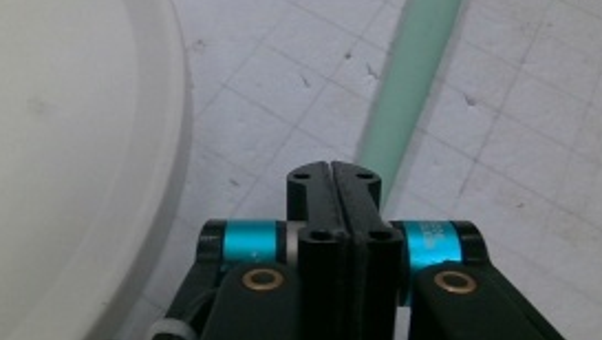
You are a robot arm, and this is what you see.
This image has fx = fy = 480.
**Question:** Roughly how far is the spot at (126, 283) from the green handle at (411, 71) in the actual scene in millimetres? Tell me briefly.
**Answer:** That's roughly 98 millimeters.

**Question:** Estimate the distance between the camera and the green handle at (411, 71). Measure in millimetres. Tell me briefly.
**Answer:** Looks like 143 millimeters.

**Question:** From the camera, how far is the spot at (230, 126) in millimetres? Tell me briefly.
**Answer:** The spot at (230, 126) sits about 129 millimeters away.

**Question:** Kindly provide the distance between the spot at (230, 126) and the spot at (170, 195). Measure in millimetres. Tell me briefly.
**Answer:** That's roughly 28 millimeters.

**Question:** What's the range from the camera to the spot at (285, 18) in millimetres? Tell me briefly.
**Answer:** The depth is 150 millimeters.

**Question:** What is the true 3D distance from the spot at (201, 213) to the spot at (484, 303) in millimetres? Tell me briefly.
**Answer:** My estimate is 72 millimeters.

